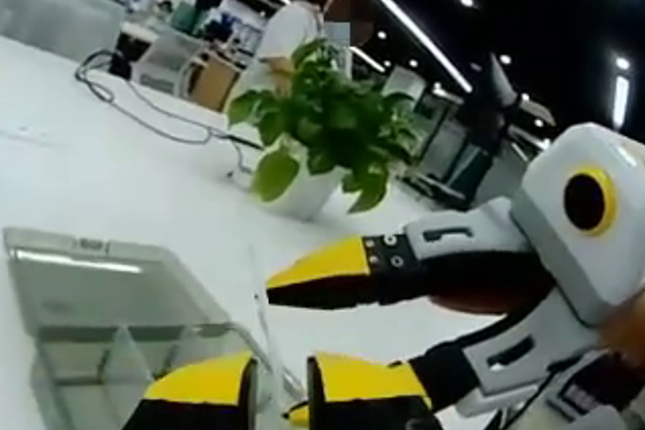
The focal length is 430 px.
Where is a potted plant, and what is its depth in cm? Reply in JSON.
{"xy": [334, 133], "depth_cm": 73.6}
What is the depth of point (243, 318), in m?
0.41
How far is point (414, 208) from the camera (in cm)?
174.9
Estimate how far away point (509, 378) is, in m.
0.13
